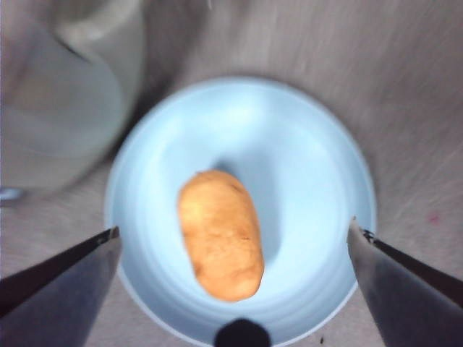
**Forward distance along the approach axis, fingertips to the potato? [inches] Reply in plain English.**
2.6 in or so.

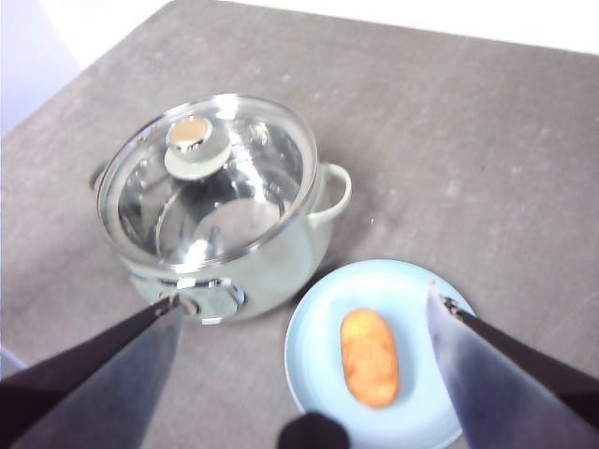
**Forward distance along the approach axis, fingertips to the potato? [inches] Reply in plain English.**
8.0 in or so.

